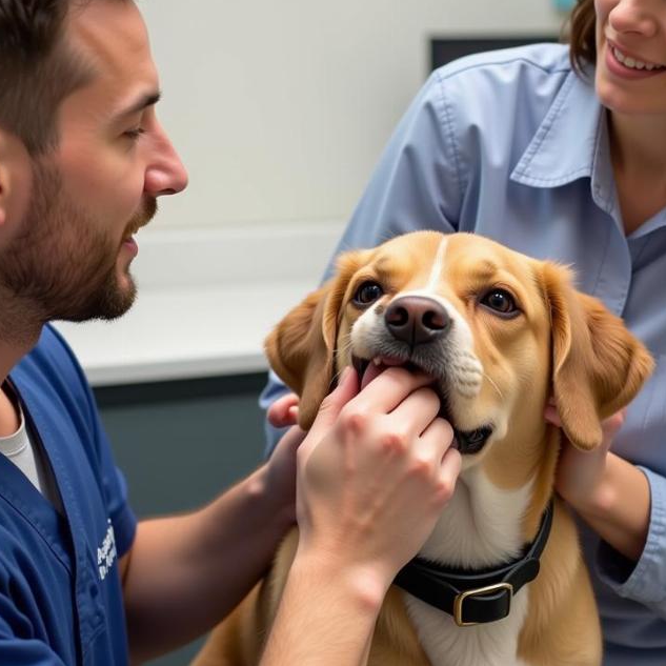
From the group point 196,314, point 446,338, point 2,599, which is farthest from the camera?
point 196,314

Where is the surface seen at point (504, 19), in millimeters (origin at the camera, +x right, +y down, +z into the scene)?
(402, -734, 2792)

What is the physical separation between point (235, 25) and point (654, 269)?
1.49 metres

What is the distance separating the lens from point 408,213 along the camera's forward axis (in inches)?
50.4

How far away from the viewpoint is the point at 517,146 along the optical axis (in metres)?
1.27

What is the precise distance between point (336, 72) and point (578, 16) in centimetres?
135

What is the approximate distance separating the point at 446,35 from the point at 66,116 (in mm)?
1864

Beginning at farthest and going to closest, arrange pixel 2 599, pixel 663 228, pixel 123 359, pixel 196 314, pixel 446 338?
pixel 196 314 → pixel 123 359 → pixel 663 228 → pixel 446 338 → pixel 2 599

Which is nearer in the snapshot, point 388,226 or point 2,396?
point 2,396

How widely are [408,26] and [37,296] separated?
1900 millimetres

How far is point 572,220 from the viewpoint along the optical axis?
1.25m

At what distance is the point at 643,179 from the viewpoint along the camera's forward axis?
126 cm

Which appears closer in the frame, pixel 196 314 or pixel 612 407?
pixel 612 407

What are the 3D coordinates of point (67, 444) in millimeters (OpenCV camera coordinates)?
(-246, 103, 1091)

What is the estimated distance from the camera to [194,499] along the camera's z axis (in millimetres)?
1989

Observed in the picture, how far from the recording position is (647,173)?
4.15 ft

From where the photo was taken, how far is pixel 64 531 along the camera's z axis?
1.00 metres

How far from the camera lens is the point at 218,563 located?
123cm

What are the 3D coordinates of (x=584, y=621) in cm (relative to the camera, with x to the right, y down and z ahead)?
(24, 28, 113)

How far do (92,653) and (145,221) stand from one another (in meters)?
0.38

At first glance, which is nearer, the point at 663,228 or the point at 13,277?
the point at 13,277

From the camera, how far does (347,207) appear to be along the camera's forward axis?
2709mm

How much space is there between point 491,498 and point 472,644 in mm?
136
